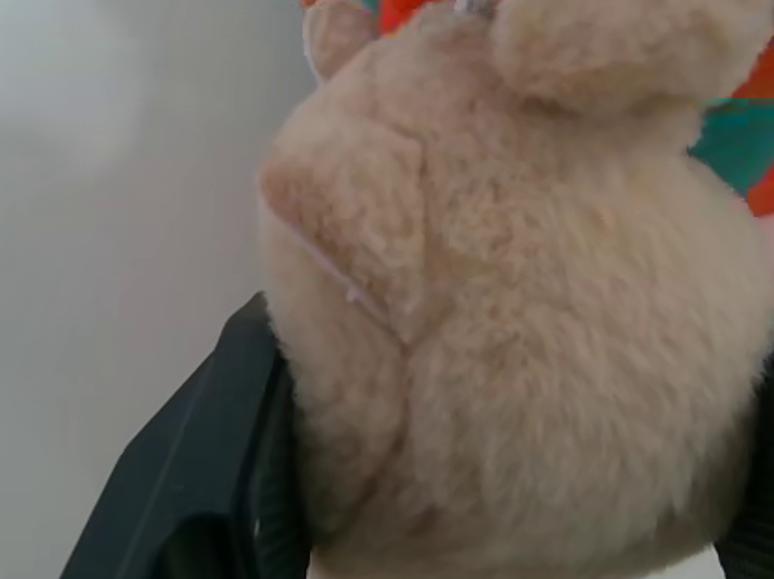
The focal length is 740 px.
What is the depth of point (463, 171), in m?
0.067
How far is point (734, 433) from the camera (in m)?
0.073
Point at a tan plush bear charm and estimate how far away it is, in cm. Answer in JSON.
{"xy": [507, 303], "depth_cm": 6.4}
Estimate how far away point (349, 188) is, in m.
0.067
